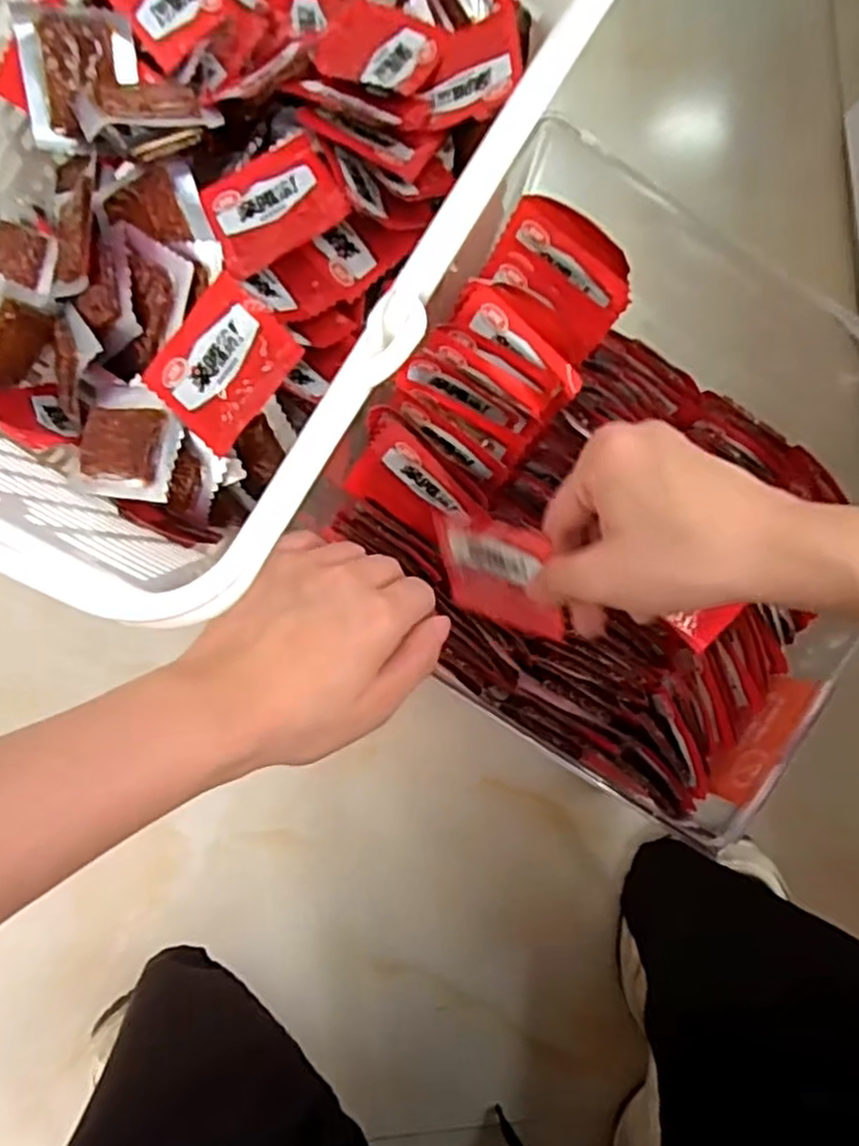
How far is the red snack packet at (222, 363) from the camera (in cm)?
37.3
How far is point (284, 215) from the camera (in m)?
0.393
